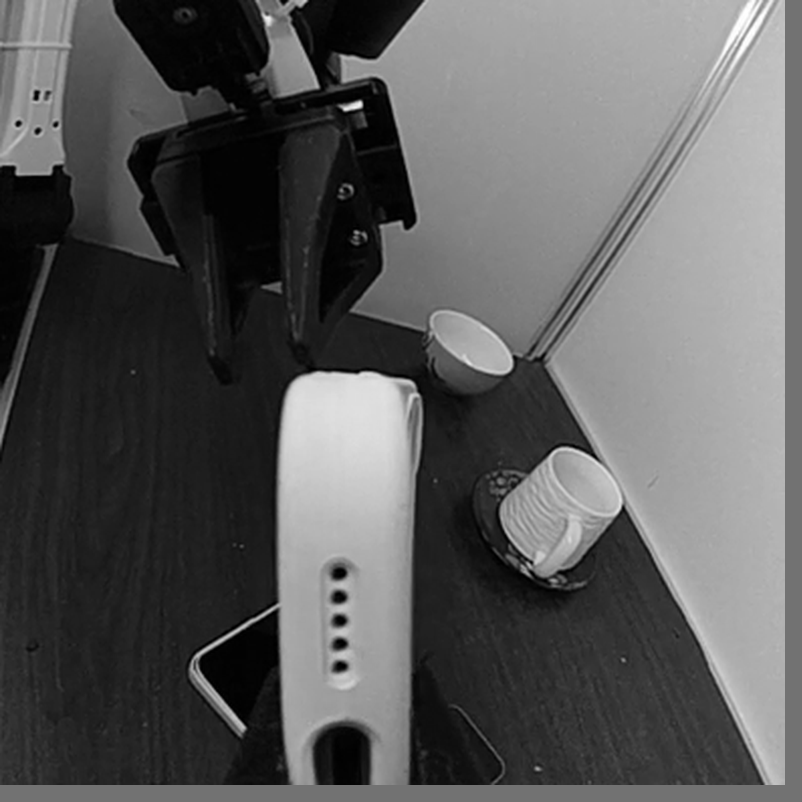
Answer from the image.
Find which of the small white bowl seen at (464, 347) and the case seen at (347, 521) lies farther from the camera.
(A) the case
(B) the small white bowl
(B) the small white bowl
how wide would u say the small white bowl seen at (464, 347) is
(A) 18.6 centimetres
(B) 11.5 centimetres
(B) 11.5 centimetres
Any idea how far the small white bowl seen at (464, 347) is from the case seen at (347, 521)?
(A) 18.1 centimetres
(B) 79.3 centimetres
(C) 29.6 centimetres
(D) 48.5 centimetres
(B) 79.3 centimetres
